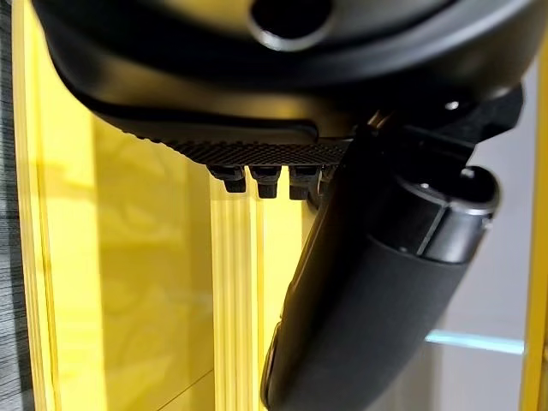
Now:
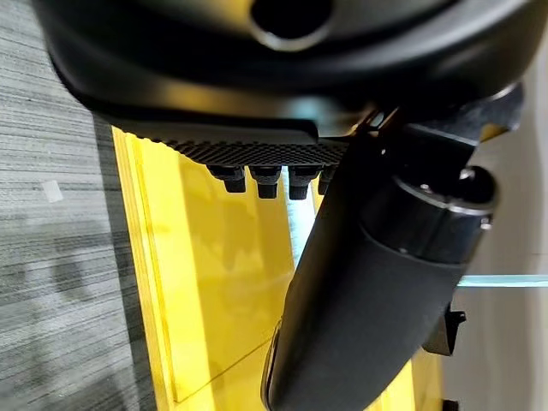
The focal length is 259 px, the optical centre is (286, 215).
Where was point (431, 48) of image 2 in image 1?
on the gripper
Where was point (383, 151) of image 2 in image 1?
on the gripper
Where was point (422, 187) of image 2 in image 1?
on the gripper
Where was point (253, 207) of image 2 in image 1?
[187, 249]
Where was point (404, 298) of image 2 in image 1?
on the gripper
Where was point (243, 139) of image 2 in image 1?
on the gripper
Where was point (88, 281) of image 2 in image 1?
out of view
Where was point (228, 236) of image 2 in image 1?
[151, 283]
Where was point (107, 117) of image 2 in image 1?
on the gripper
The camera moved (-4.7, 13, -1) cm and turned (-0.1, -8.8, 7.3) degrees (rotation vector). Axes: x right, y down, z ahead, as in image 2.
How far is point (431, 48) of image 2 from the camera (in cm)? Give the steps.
In image 1: it moves with the camera, so can't triangulate
Depth ~ 4.3 cm
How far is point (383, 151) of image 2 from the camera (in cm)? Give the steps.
In image 1: it moves with the camera, so can't triangulate
Depth ~ 5.7 cm
